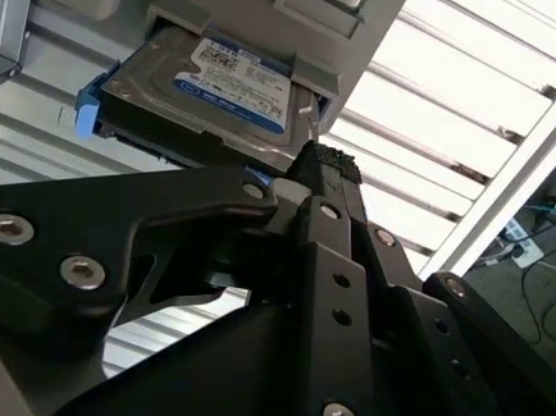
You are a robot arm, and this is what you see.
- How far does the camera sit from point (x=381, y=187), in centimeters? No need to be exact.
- Point (x=381, y=187) sits about 41 cm away.
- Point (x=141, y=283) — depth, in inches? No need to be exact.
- Close to 4 in.
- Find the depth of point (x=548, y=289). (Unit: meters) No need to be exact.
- I'd say 1.48 m.
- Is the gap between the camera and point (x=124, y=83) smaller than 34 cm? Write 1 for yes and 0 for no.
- 1
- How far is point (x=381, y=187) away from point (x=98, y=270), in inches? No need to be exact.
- Straight line: 14 in.
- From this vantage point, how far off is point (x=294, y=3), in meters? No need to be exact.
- Its depth is about 0.32 m.
